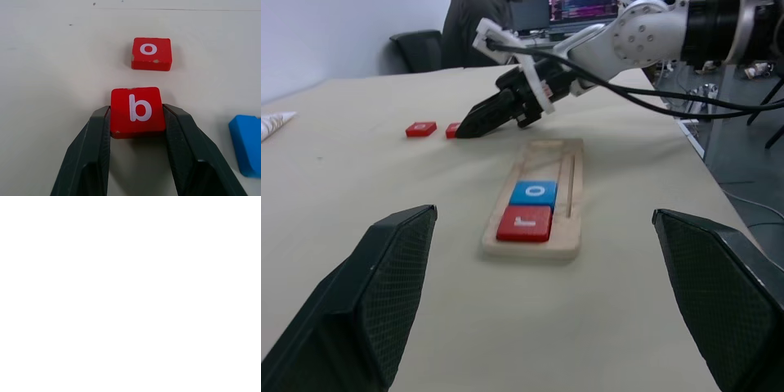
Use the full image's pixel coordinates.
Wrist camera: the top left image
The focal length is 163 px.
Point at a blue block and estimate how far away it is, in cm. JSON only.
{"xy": [246, 138], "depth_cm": 8.9}
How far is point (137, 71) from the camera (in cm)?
13.6
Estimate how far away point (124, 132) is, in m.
0.09
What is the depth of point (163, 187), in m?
0.09
